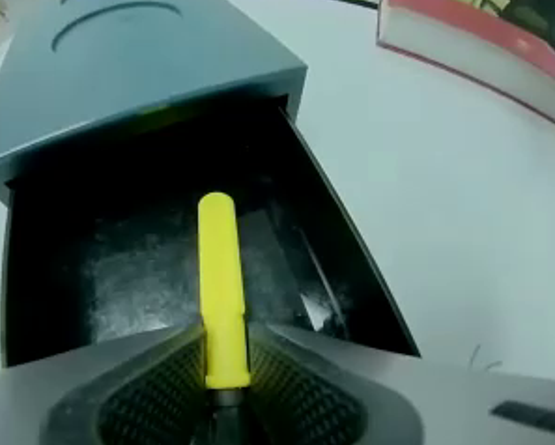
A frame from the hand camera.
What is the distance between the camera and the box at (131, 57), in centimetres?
The estimated depth of the box at (131, 57) from the camera is 12 cm.
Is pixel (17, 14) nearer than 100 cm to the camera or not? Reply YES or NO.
NO
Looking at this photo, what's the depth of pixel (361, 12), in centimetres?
Measured from the camera, pixel (361, 12) is 34 cm away.
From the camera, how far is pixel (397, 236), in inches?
From the viewpoint of this photo, pixel (397, 236) is 7 in away.
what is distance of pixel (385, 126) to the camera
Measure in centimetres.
Measured from the camera, pixel (385, 126) is 22 cm away.
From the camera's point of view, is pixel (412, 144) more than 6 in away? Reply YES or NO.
YES
